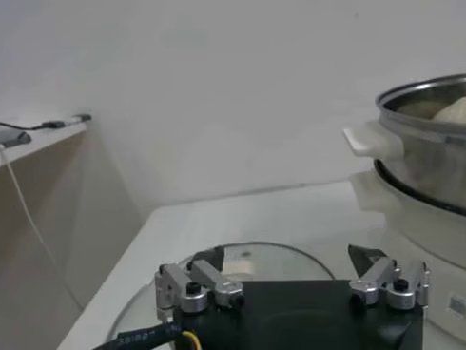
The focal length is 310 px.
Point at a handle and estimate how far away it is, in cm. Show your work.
Location: (375, 143)
Endpoints: (349, 145), (397, 137)
Apparent size = sqrt((397 - 349)^2 + (145 - 137)^2) = 49 px
Real size ≈ 4.4 cm
Distance = focal length * real size / apparent size = 310 * 4.4 / 49 = 27.8 cm
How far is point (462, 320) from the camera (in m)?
0.281
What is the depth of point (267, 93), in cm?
62.2
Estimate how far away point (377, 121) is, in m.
0.340
